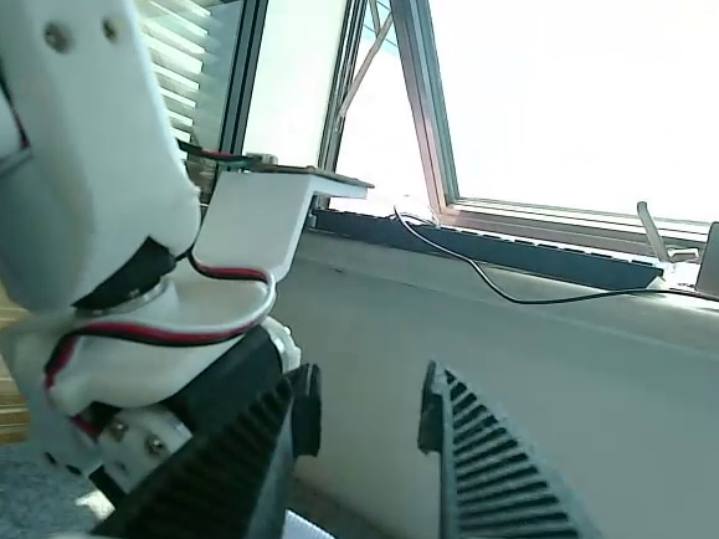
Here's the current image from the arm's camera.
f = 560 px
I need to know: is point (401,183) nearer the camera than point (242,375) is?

No.

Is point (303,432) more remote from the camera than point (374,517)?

No.

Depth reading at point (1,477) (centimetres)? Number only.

52.2

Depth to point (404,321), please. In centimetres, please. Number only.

53.9

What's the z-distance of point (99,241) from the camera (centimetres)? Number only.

10.5

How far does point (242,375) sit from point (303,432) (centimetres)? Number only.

3.0

